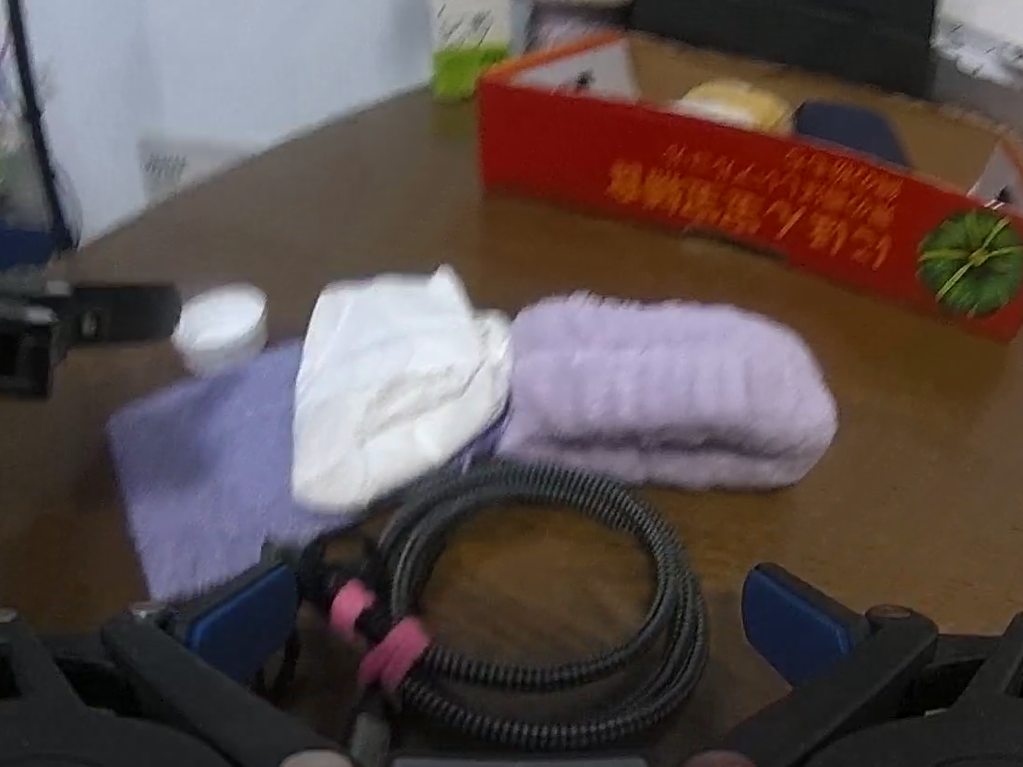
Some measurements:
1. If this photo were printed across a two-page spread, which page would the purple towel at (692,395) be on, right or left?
Right
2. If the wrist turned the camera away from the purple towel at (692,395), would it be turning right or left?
Left
